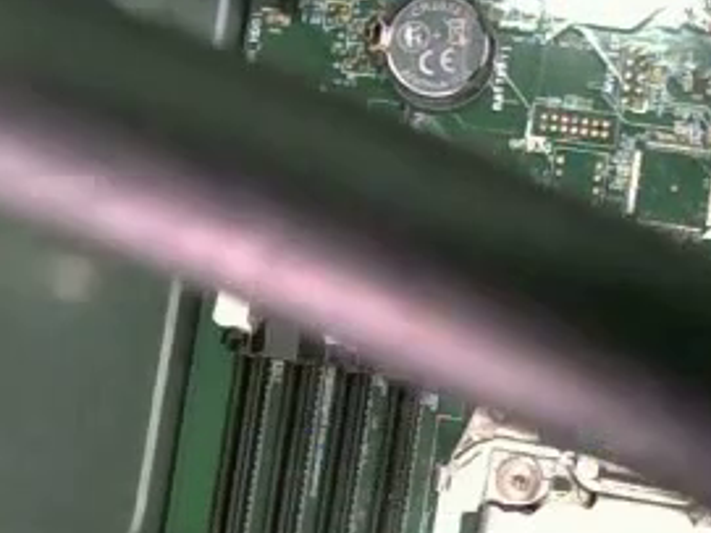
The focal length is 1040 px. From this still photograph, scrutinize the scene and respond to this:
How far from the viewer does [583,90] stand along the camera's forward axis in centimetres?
19.7

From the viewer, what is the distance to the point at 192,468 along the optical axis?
0.688ft

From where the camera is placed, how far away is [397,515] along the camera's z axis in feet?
0.657

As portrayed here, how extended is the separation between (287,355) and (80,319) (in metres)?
0.036

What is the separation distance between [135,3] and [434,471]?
100 mm

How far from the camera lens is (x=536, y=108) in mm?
199

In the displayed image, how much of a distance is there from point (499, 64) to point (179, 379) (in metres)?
0.088

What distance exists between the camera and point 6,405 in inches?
6.17

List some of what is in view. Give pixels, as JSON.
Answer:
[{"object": "thick black cable", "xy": [442, 248]}]

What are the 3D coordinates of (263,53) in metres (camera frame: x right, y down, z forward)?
(-0.018, -0.043, 0.212)

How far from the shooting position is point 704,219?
19.1 centimetres

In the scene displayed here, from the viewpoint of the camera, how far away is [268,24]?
212 millimetres

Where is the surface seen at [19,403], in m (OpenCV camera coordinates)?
(-0.048, 0.020, 0.160)

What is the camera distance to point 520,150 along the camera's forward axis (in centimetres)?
19.9
